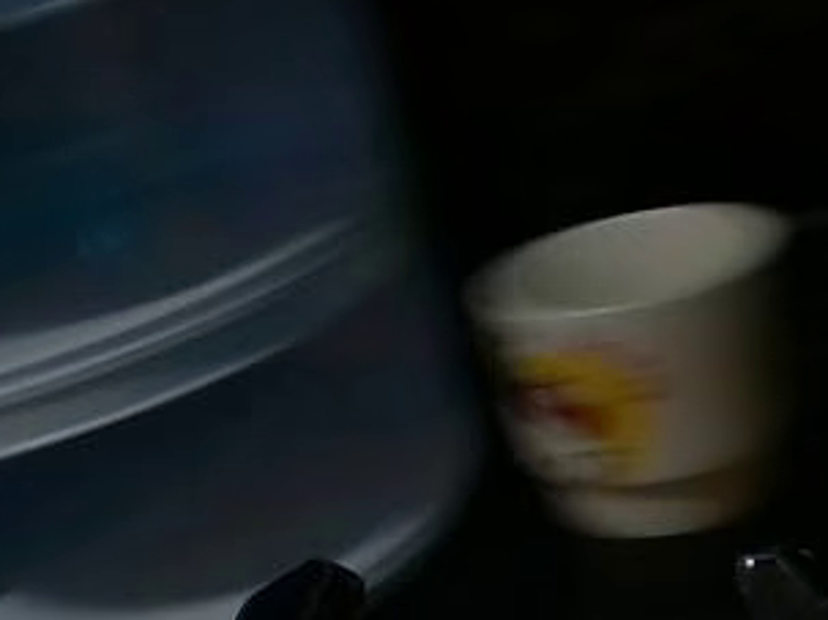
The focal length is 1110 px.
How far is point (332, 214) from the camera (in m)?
0.355
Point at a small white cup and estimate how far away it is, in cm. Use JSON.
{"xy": [649, 370], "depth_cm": 33.4}
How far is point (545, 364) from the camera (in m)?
0.348
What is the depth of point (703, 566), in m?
0.349
